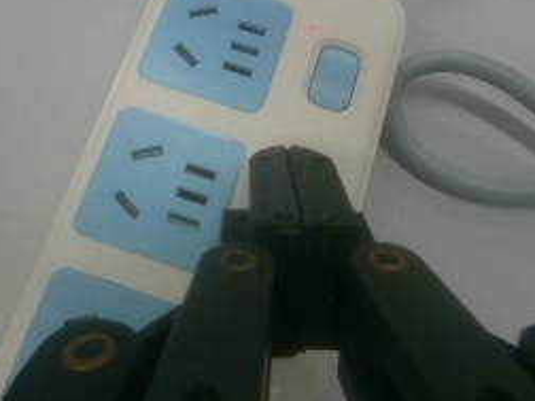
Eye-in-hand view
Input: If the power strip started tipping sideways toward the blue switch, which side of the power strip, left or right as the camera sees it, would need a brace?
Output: right
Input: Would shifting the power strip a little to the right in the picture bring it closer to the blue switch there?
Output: yes
